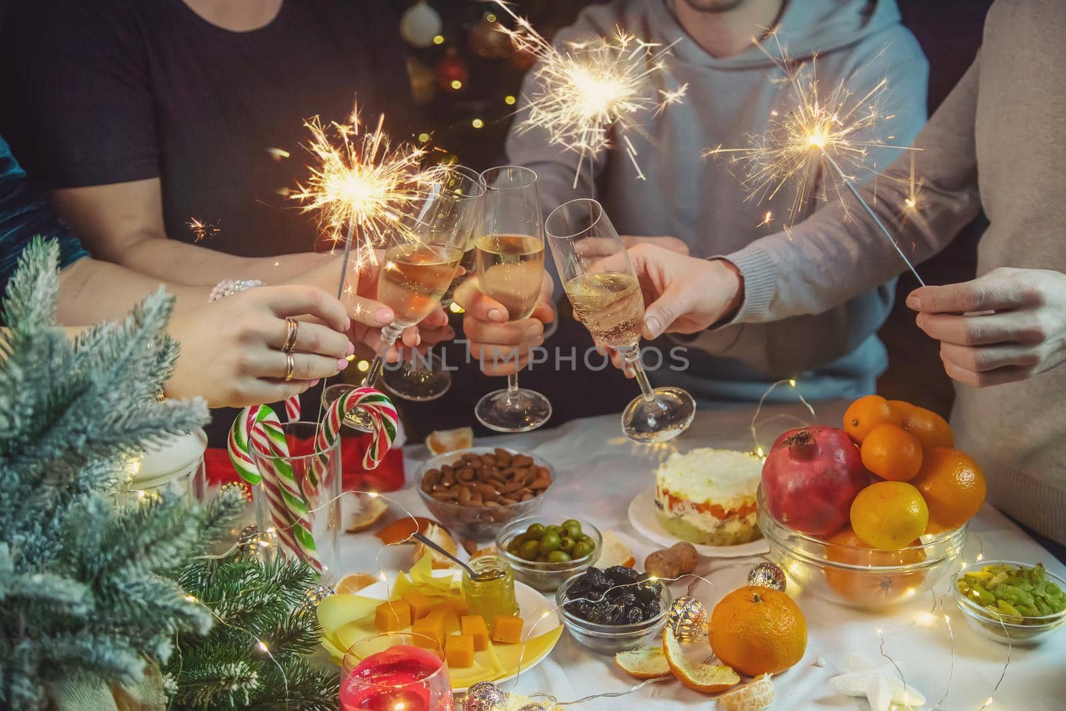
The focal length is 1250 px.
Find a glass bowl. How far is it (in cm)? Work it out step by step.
Pixel: (858, 565)
Edge pixels: (771, 554), (943, 574)
Size in pixels = sqrt((943 - 771)^2 + (574 - 554)^2) = 173 px
Actual size ≈ 14.0 cm
Distance = focal length * actual size / size in pixels = 1250 * 14.0 / 173 = 101.2 cm
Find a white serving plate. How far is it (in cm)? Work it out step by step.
Pixel: (527, 611)
Edge pixels: (365, 588), (561, 624)
Size in pixels = sqrt((561 - 365)^2 + (624 - 588)^2) = 199 px
Actual size ≈ 16.0 cm
Distance = focal length * actual size / size in pixels = 1250 * 16.0 / 199 = 100.5 cm
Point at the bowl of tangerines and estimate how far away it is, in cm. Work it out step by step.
Pixel: (869, 502)
Edge pixels: (767, 538), (978, 466)
Size in pixels = sqrt((978 - 767)^2 + (538 - 466)^2) = 223 px
Actual size ≈ 18.0 cm
Distance = focal length * actual size / size in pixels = 1250 * 18.0 / 223 = 100.9 cm
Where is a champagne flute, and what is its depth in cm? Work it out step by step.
Pixel: (512, 282)
Edge pixels: (510, 165), (514, 430)
Size in pixels = sqrt((514 - 510)^2 + (430 - 165)^2) = 265 px
Actual size ≈ 22.4 cm
Distance = focal length * actual size / size in pixels = 1250 * 22.4 / 265 = 105.7 cm
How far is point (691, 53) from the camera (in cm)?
122.9
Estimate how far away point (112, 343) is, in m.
0.678
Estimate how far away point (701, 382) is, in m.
1.350
